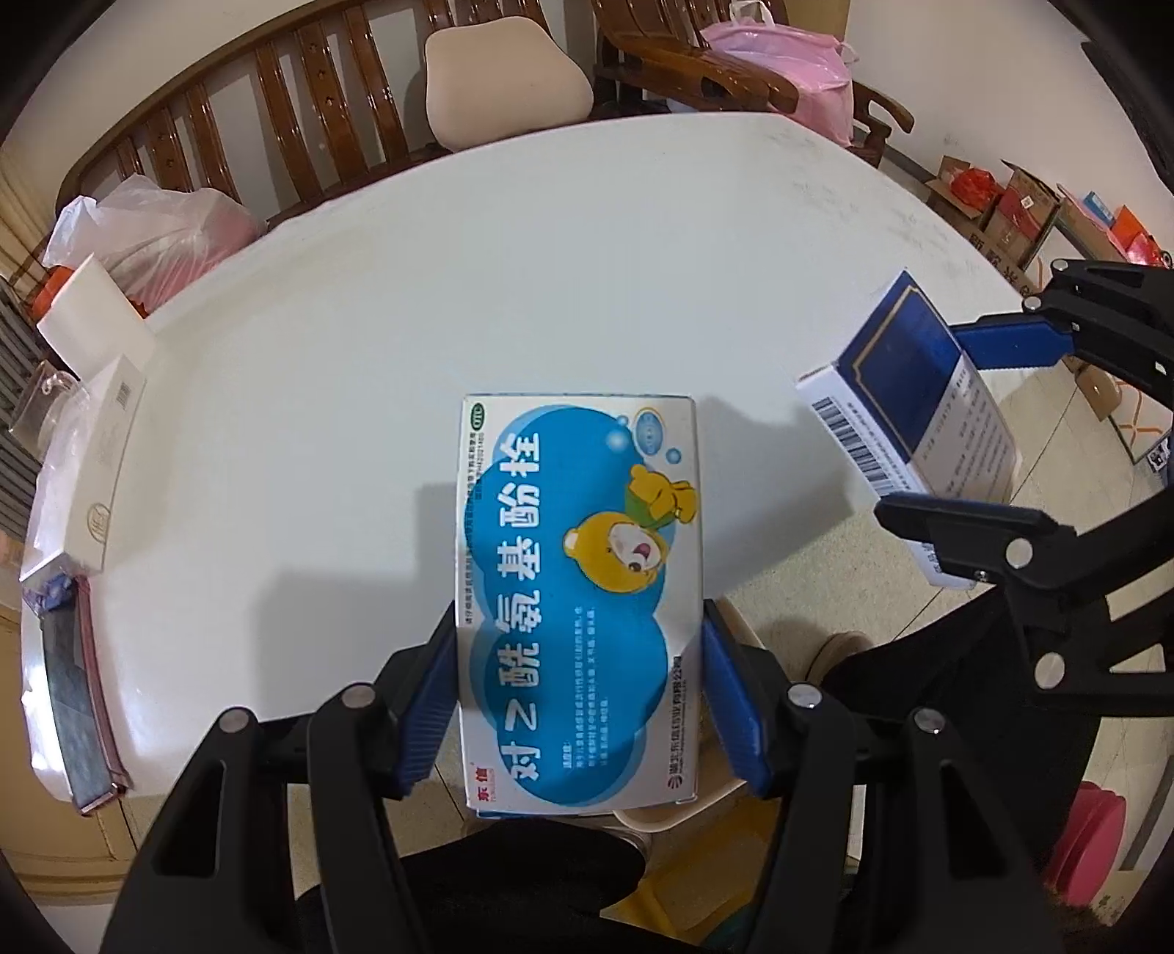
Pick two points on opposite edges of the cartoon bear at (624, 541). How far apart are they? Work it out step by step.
Actual span ≈ 3.2 cm
Endpoints: (588, 578), (685, 481)
Span in the image = √((685 − 588)² + (578 − 481)²) = 137 px
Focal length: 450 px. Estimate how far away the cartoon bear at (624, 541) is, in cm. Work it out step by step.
Depth = focal length × actual span ÷ span in the image = 450 × 3.2 ÷ 137 = 10.5 cm
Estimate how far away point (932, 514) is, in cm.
9.3
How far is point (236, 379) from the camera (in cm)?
23.2
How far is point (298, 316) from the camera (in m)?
0.252
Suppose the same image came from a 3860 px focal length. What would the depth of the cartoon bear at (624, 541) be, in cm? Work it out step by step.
Depth = focal length × actual span ÷ span in the image = 3860 × 3.2 ÷ 137 = 90.2 cm
